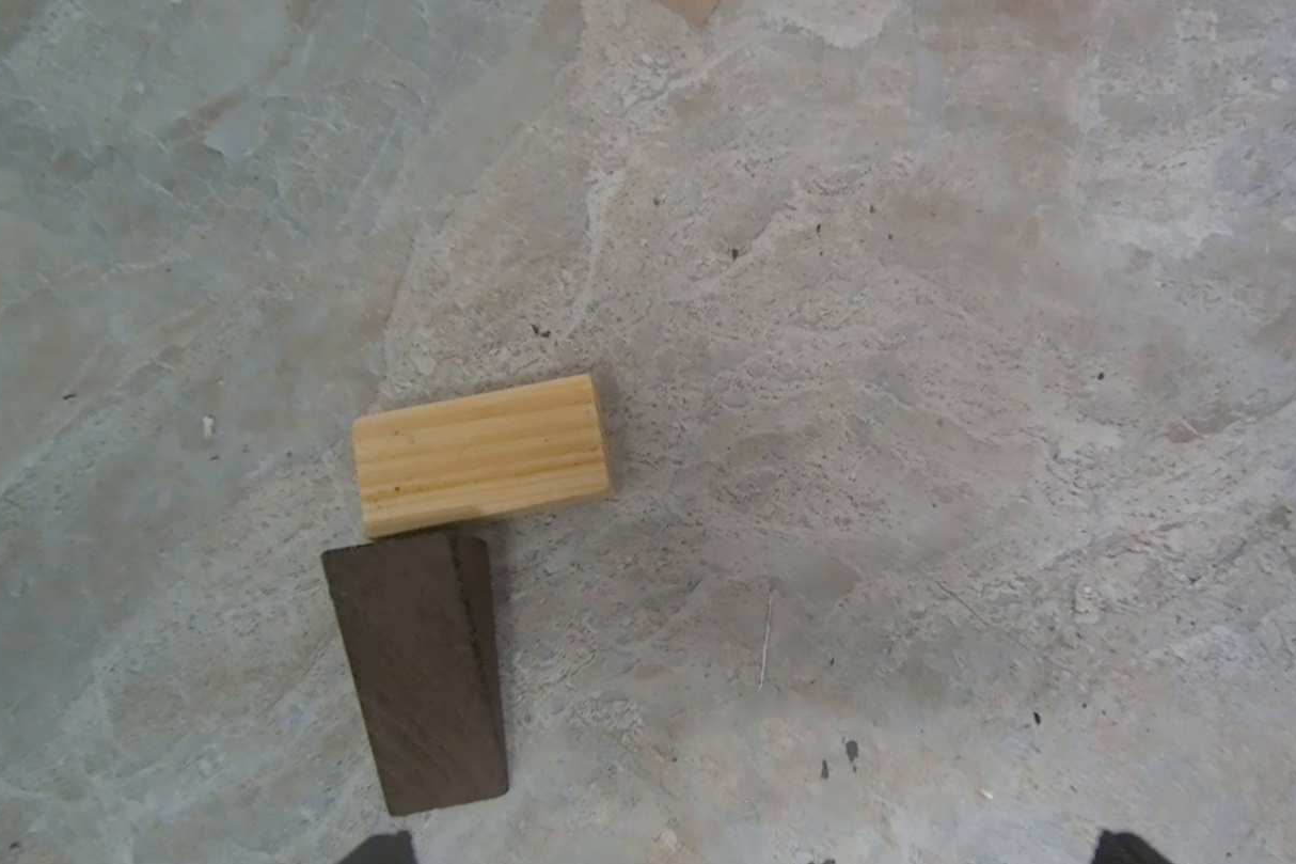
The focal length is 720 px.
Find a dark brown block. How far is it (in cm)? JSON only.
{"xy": [414, 608], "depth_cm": 16.6}
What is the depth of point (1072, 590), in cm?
19.6
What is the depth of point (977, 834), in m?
0.184
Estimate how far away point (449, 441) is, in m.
0.179
